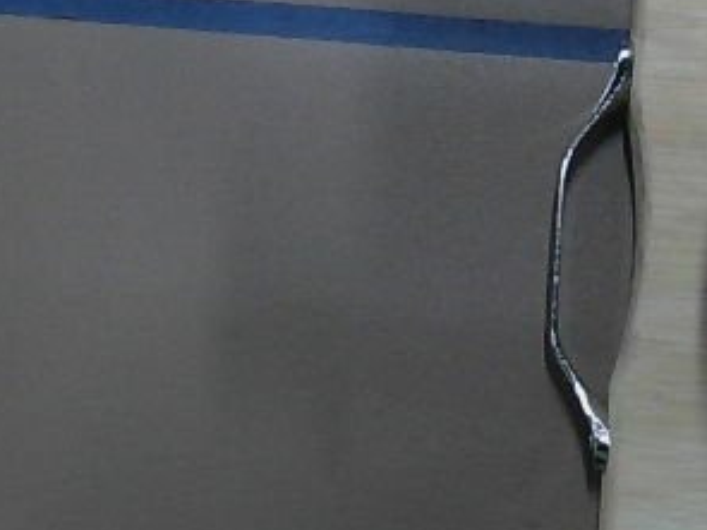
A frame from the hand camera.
From where the picture was taken, the spot at pixel <384, 1> is about 32.5 centimetres away.
The spot at pixel <540, 56> lies at roughly 31.8 centimetres from the camera.
The straight-line distance between the spot at pixel <384, 1> and the spot at pixel <617, 3> is 6.7 centimetres.
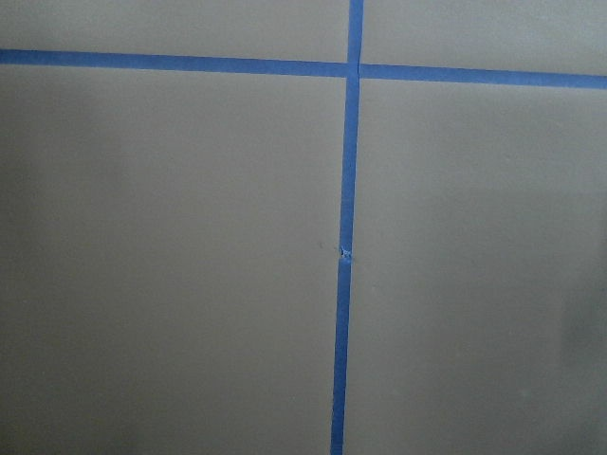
From where the picture was taken, the spot at pixel <324, 378> is about 34.7 centimetres away.
The spot at pixel <113, 347> lies at roughly 33.3 centimetres from the camera.
The straight-line distance between the spot at pixel <155, 122> and the spot at pixel <113, 347> is 17.1 centimetres.
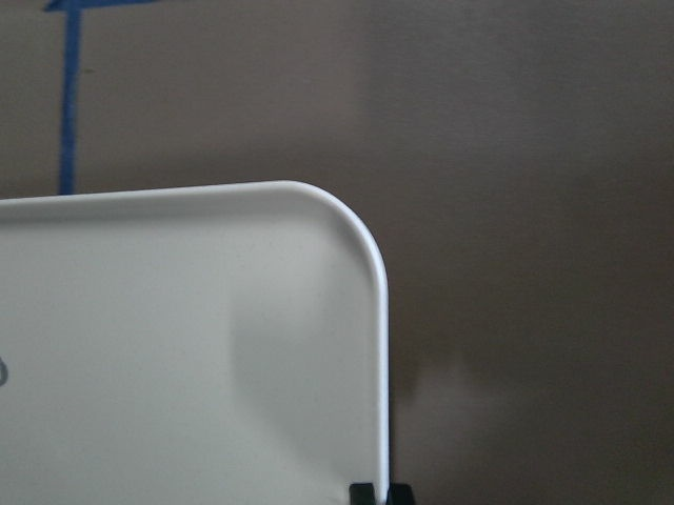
From where the picture was taken, the spot at pixel <630, 471> is about 19.1 centimetres away.
The spot at pixel <362, 481> lies at roughly 17.9 centimetres from the camera.
The straight-line distance between the spot at pixel <362, 481> and the spot at pixel <121, 77> is 22.5 centimetres.
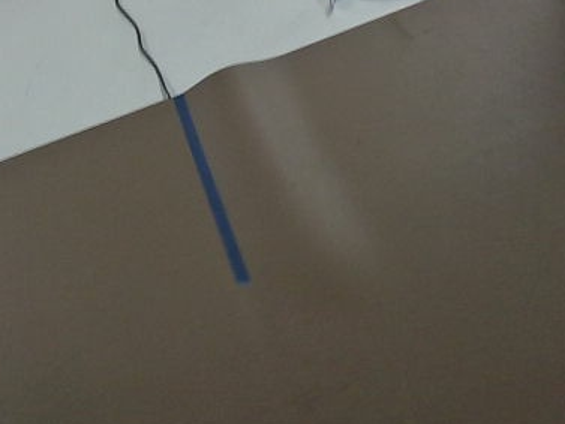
From where the picture was taken, the spot at pixel <499, 212> is about 49.3 centimetres away.
The spot at pixel <468, 333> lies at roughly 45.7 centimetres from the camera.
The straight-line distance between the spot at pixel <468, 333> and the spot at pixel <328, 360> is 9.0 centimetres.
